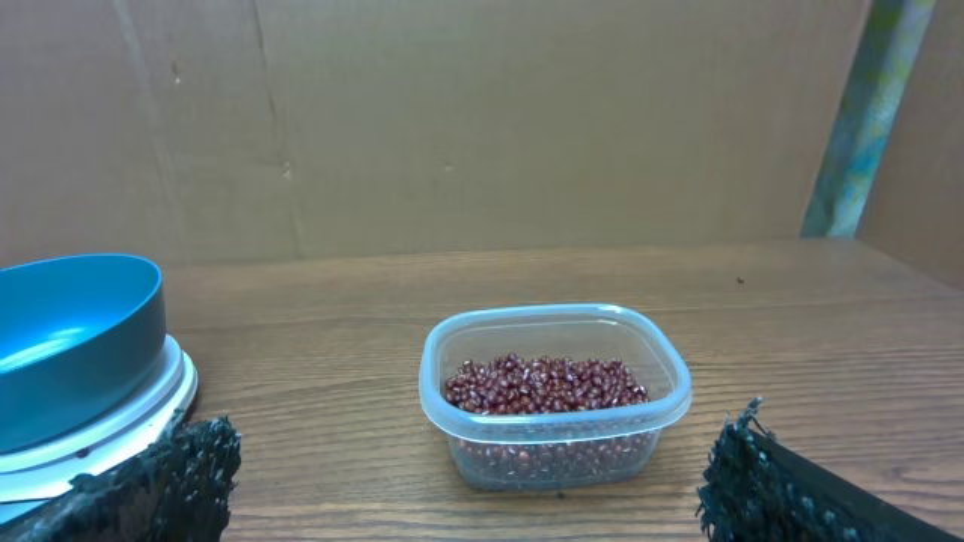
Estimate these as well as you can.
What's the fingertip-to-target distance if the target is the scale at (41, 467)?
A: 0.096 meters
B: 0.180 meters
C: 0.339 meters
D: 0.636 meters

C

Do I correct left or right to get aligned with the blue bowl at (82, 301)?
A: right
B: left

B

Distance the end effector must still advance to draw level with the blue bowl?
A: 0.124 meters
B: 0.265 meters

B

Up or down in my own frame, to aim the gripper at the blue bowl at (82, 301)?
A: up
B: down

B

